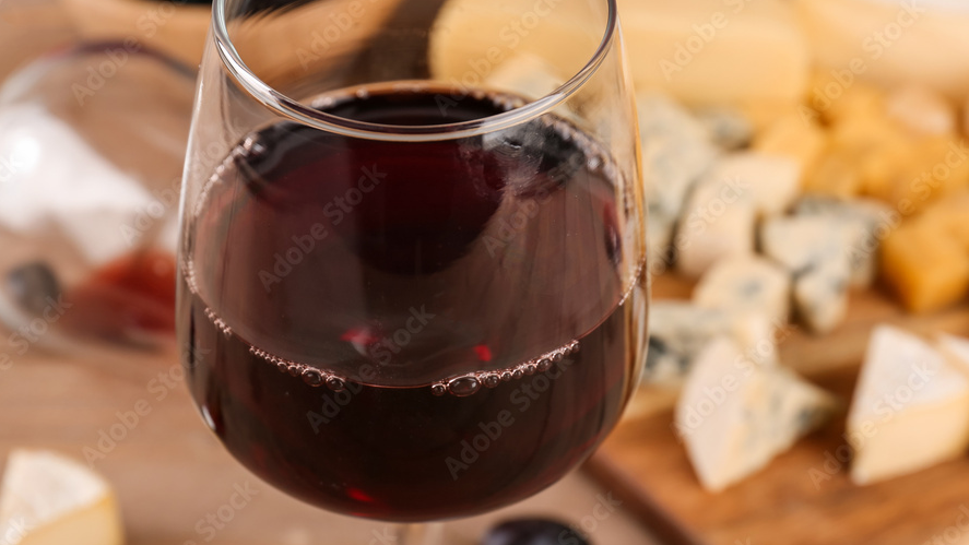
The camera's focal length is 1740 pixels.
Would a 0.05 m slot accommodate the red wine at (411, 308) widthwise? Write 1 for yes and 0 for no. 0
Need the closer of the hard yellow cheese block at (659, 15) and the red wine at (411, 308) to the camera. The red wine.
From the red wine at (411, 308), how far is the hard yellow cheese block at (659, 15)? 0.264 m.
